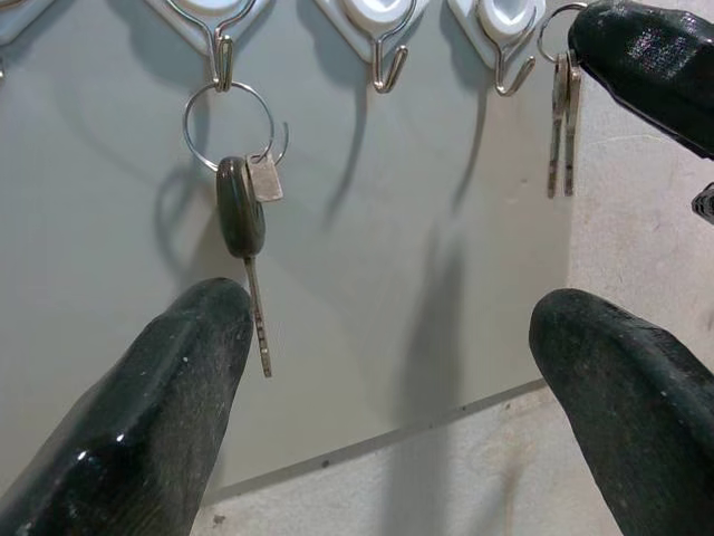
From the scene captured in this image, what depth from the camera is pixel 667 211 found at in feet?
0.94

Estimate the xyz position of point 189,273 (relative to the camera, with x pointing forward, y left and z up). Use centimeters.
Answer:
(16.2, 6.1, -0.2)

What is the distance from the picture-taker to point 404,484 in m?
0.24

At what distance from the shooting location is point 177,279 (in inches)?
6.32

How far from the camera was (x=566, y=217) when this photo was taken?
0.801 ft

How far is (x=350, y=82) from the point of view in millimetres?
171

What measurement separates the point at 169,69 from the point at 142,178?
0.116 ft

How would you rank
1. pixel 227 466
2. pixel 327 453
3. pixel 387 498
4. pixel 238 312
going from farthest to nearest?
1. pixel 387 498
2. pixel 327 453
3. pixel 227 466
4. pixel 238 312

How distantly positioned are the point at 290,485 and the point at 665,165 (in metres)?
0.28

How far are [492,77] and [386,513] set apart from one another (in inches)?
8.87

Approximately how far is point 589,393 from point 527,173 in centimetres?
16.2

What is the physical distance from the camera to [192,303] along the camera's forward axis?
0.08m

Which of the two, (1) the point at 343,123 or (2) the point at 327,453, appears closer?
(1) the point at 343,123

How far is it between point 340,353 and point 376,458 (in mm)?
68

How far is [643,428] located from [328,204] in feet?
0.44

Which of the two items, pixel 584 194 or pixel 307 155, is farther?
pixel 584 194

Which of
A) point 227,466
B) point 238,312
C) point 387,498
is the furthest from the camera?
point 387,498

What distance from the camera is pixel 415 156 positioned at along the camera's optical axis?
0.19 metres

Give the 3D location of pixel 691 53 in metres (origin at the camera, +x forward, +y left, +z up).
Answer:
(0.138, -0.101, 0.065)

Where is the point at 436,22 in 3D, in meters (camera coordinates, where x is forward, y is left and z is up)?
(0.179, -0.030, 0.097)

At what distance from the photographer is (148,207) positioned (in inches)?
5.94

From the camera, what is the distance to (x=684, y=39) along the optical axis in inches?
5.46
